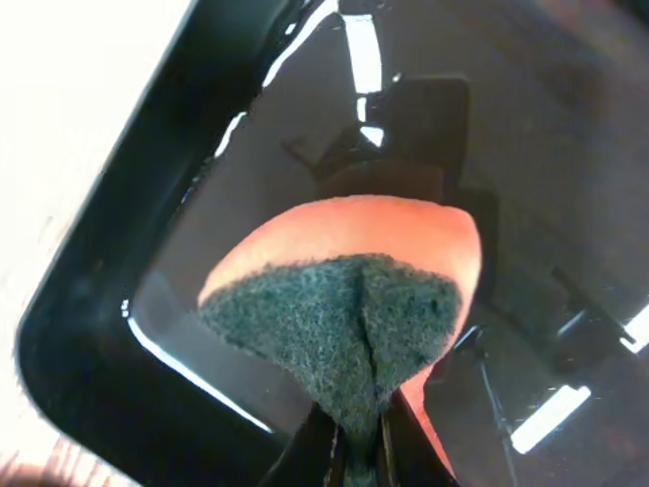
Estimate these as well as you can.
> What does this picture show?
A gripper is holding a folded orange and green sponge over a shiny black tray.
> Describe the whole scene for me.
A dark gripper at the bottom edge is pinching a sponge with an orange side and a rough dark green side, so that it folds and fans out. Below it is a black tray with a glossy, wet-looking surface that reflects bright lights. A pale, bright surface shows outside the tray on the left.
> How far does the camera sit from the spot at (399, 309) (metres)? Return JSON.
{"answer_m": 0.079}
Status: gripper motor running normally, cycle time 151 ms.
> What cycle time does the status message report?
151 ms
